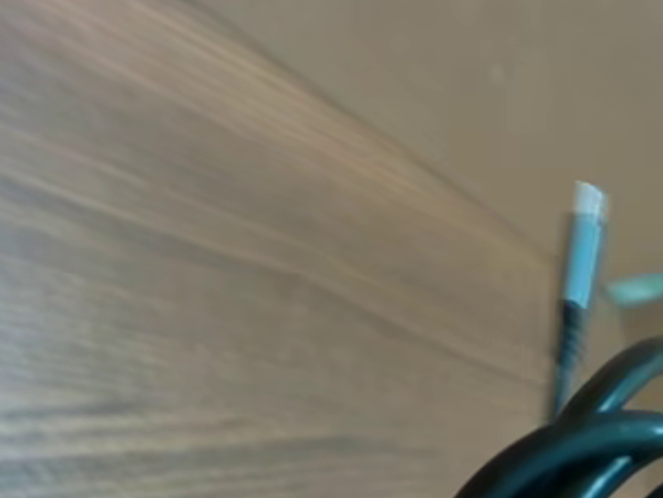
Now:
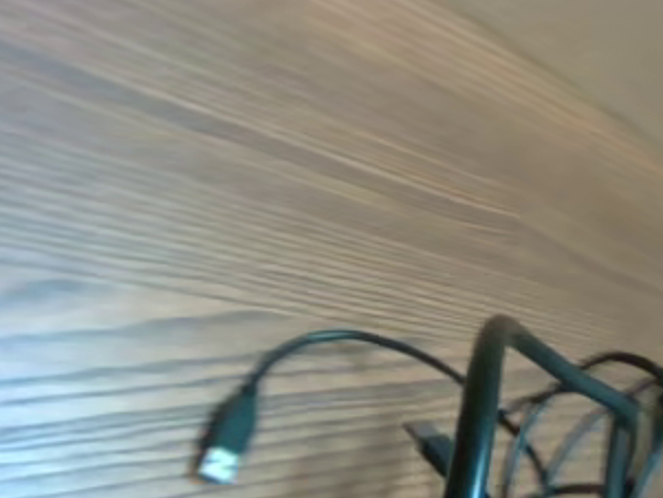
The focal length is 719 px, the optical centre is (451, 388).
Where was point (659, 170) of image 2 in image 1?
[482, 233]
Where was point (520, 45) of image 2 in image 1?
[321, 87]
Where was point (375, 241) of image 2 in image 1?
[81, 284]
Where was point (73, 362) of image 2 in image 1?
out of view
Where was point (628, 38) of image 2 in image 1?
[437, 93]
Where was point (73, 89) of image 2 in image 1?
out of view
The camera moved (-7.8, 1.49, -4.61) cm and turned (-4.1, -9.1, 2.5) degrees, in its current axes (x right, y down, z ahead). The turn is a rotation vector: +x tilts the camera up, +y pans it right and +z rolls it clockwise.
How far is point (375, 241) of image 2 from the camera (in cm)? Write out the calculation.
Match in image 1: (81, 284)
Lens distortion: small
Corrected for the turn = (81, 284) rotated by (4.1, 9.1, -2.5) degrees = (207, 252)
Shift in x = 207 − 375 = -168 px
Pixels from centre = 207 − 451 = -244 px
Depth = (focal length × move right − pixels from centre × move ahead) ÷ shift = (719 × (-7.8) − (-244) × (-4.61)) ÷ (-168) = (-5608.2 − 1124.84) ÷ (-168) = -6733.04 ÷ (-168) = 40.1 cm
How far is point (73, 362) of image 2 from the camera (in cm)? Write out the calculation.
Match in image 1: out of view, so can't triangulate
Estimated depth ≈ 26.3 cm
